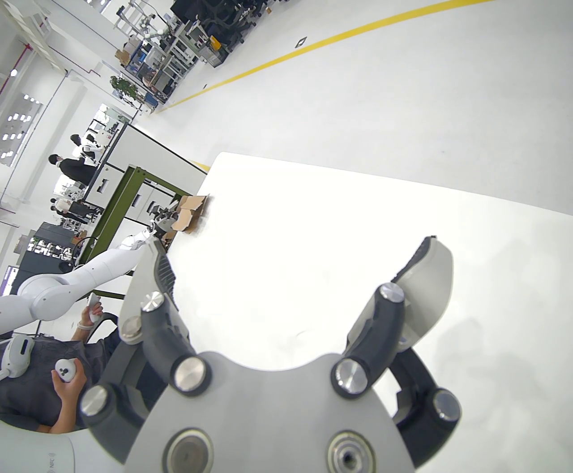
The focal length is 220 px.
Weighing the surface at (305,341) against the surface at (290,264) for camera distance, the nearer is the surface at (305,341).
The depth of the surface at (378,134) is 1.14 m.
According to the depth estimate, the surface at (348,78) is 1.43 m from the camera.
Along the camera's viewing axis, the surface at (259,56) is 2.35 m out.
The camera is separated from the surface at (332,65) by 1.58 m.
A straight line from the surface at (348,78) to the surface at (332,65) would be 0.27 m long.
